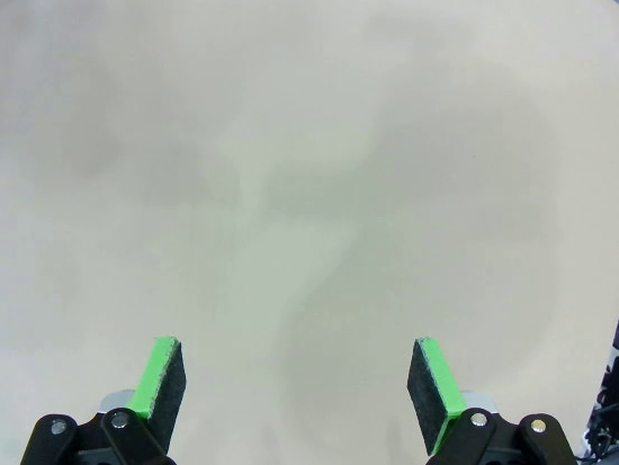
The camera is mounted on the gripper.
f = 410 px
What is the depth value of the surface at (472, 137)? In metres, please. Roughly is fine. 0.28 metres.
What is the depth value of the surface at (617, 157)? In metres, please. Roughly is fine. 0.29 metres.
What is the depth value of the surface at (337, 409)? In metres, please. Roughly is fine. 0.29 metres.
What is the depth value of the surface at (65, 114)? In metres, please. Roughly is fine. 0.27 metres.
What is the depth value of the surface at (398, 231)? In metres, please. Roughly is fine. 0.28 metres.
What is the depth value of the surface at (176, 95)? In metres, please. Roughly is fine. 0.27 metres.
